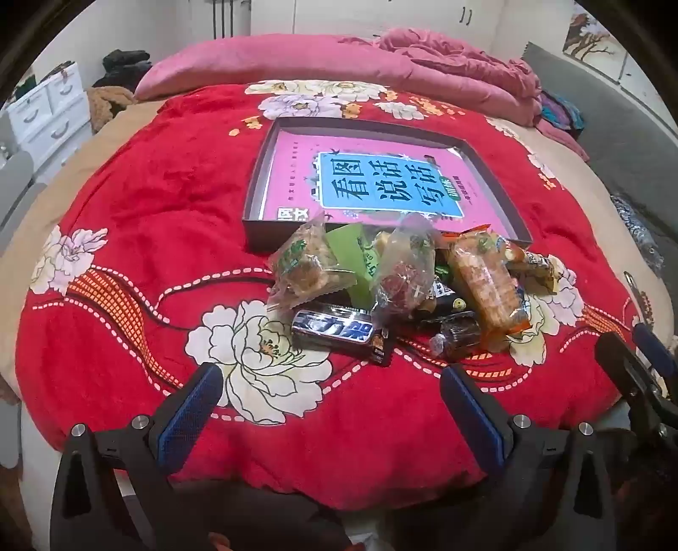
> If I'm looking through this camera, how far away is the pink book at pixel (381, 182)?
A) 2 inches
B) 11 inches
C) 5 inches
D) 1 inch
B)
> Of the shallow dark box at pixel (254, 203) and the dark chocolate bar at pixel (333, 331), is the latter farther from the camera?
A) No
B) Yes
A)
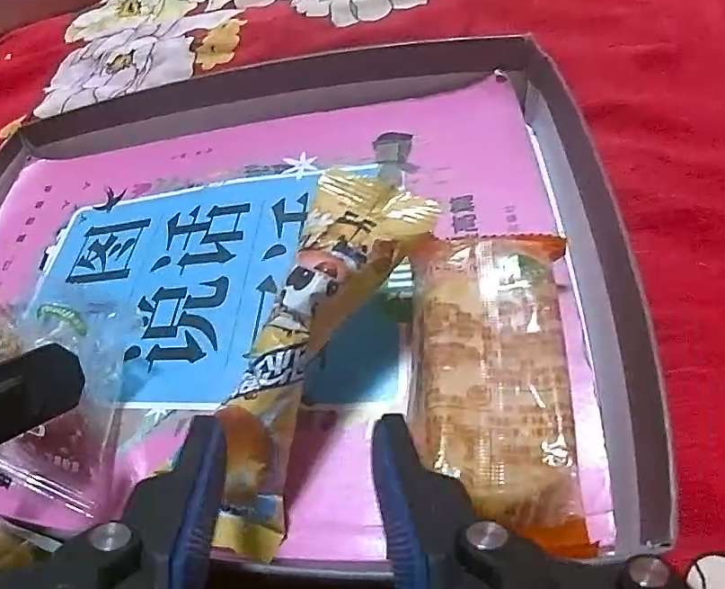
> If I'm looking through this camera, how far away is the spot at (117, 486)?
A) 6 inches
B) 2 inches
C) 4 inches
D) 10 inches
A)
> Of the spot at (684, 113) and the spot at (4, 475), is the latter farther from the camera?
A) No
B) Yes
A)
